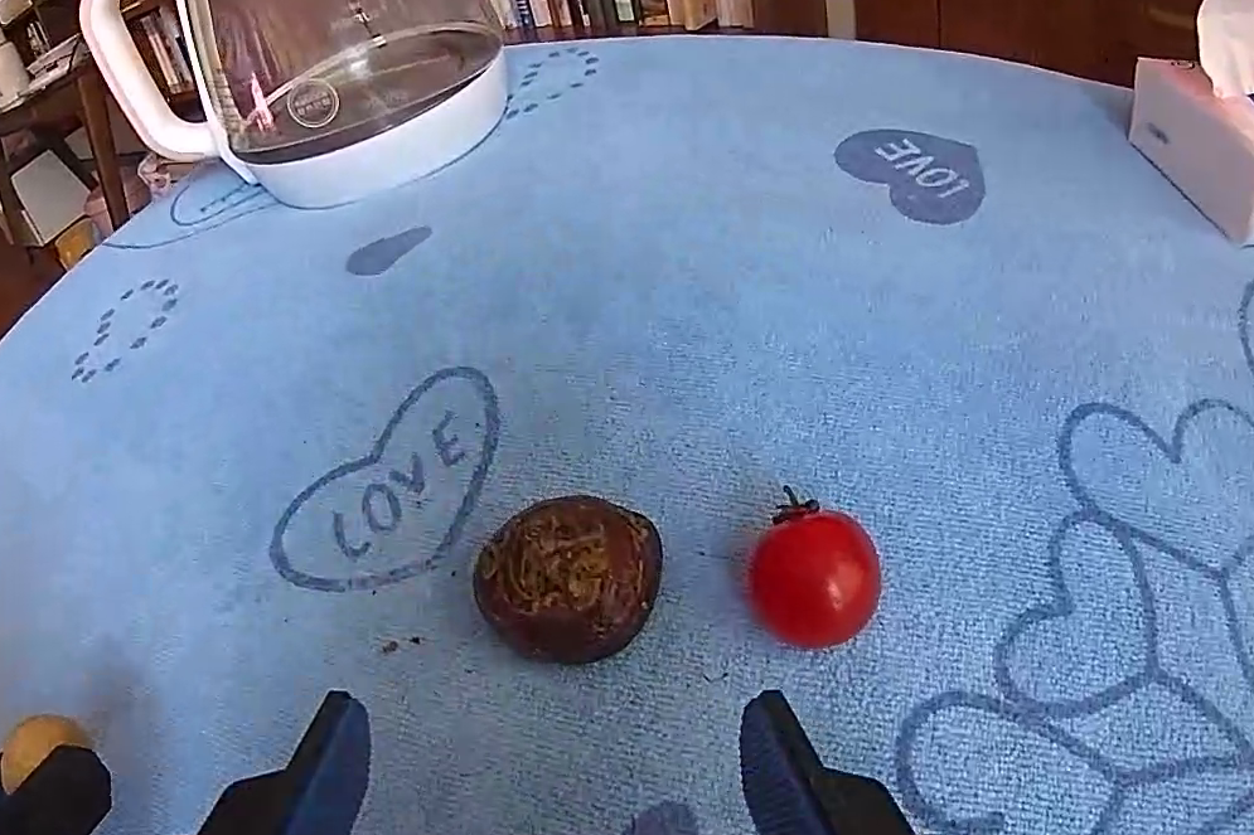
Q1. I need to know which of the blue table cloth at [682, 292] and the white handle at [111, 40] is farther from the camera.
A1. The white handle.

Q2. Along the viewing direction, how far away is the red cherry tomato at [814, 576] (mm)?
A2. 150 millimetres.

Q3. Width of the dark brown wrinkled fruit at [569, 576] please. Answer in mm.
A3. 41 millimetres.

